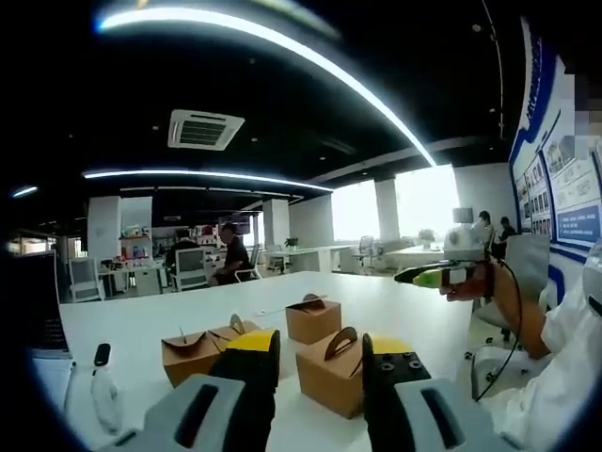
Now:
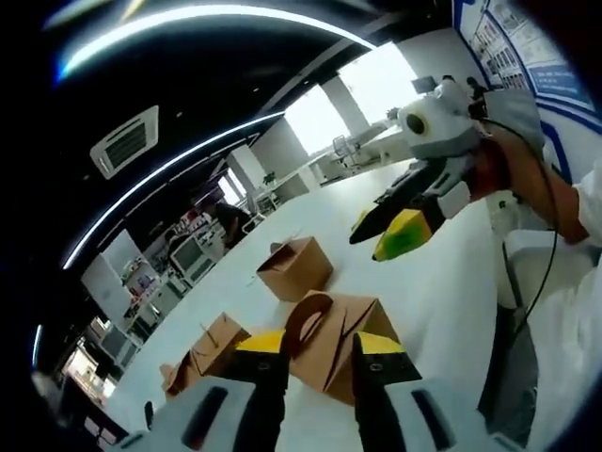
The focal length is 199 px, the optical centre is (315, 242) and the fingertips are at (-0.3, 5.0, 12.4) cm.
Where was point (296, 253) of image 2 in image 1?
[325, 308]
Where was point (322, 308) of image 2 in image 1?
[351, 338]
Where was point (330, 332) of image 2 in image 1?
[351, 357]
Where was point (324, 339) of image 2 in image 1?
[345, 361]
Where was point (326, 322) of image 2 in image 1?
[350, 349]
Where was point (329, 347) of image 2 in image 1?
[347, 369]
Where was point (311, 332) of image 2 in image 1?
[337, 353]
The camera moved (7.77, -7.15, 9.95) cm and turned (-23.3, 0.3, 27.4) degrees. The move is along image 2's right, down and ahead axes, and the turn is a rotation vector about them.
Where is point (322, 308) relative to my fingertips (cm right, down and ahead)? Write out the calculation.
In image 1: (351, 338)
Lens distortion: too large to triangulate
Estimated depth ~ 18.4 cm
Right of the camera ~ 0.6 cm
Down from the camera ~ 6.3 cm
From the fingertips = (right, down, depth) - fingertips = (0.6, 6.3, 18.4) - (-0.3, 5.0, 12.4) = (0.9, 1.3, 6.0) cm
Between the fingers? no
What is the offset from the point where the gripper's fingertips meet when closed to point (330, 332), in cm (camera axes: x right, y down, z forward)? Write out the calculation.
In image 1: (351, 357)
Lens distortion: too large to triangulate
Estimated depth ~ 16.0 cm
Right of the camera ~ 1.3 cm
Down from the camera ~ 7.8 cm
From the fingertips = (right, down, depth) - fingertips = (1.3, 7.8, 16.0) - (-0.3, 5.0, 12.4) = (1.6, 2.8, 3.6) cm
Between the fingers? no
